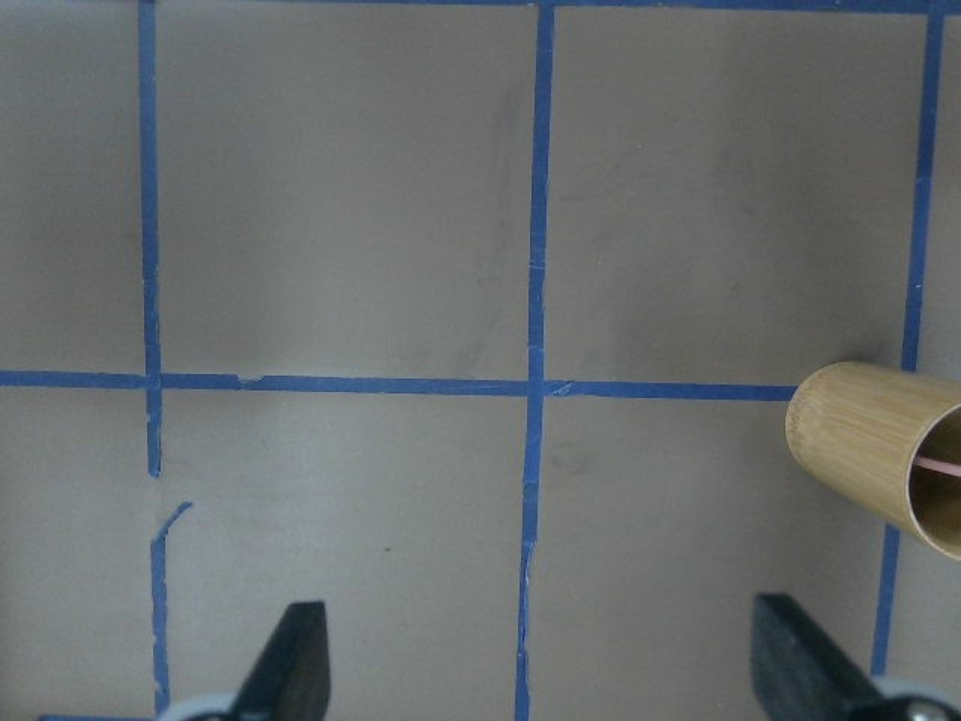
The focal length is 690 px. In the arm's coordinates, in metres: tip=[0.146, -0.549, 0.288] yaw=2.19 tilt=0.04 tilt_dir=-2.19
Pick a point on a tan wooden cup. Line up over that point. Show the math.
Tan wooden cup: at (859, 424)
Going straight down, the gripper lands at: (510, 427)
Offset right in the image ≈ 0.181 m
Offset up in the image ≈ 0.012 m
Image right, in the arm's axes = (cos(yaw), sin(yaw)) = (cos(2.19), sin(2.19)) = (-0.580, 0.814)
Image up, in the arm's axes = (-sin(yaw), cos(yaw)) = (-0.814, -0.580)
Move = offset right × image right + offset up × image up = 0.181 × (-0.580, 0.814) + 0.012 × (-0.814, -0.580) = (-0.115, 0.140) m
Goal = tip + move = (0.146, -0.549) + (-0.115, 0.140) = (0.031, -0.409) m
Distance to move = √((-0.115)² + 0.140²) = 0.181 m
Lined up already (within 0.02 m)? 0.181 ≥ 0.02, so no
